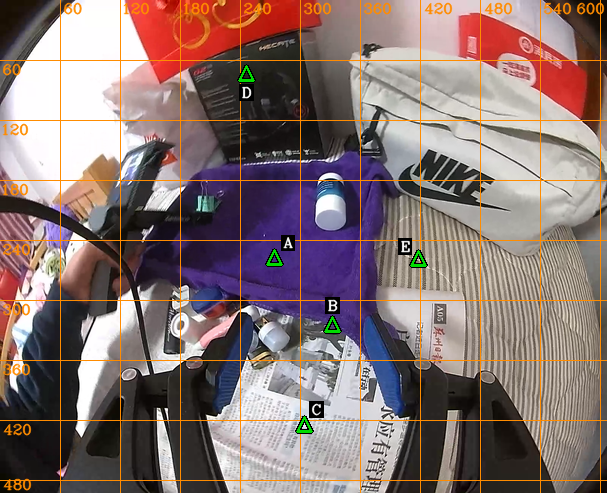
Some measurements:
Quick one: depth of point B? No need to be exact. 21 centimeters
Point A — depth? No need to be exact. 28 centimeters
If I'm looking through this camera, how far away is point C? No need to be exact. 17 centimeters
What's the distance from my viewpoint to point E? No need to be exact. 24 centimeters
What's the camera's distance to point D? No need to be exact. 27 centimeters
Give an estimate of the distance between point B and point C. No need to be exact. 10 centimeters
